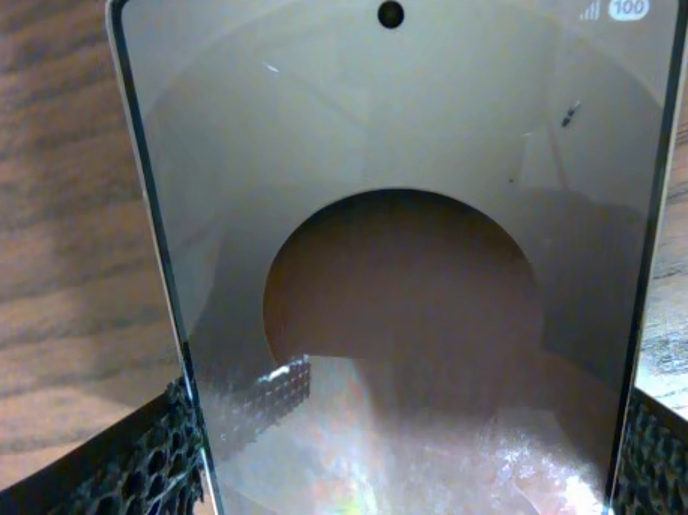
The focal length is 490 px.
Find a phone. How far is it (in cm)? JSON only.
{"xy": [401, 131], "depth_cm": 6.7}
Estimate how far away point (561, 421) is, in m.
0.083
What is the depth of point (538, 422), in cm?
8.3
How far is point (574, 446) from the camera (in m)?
0.085
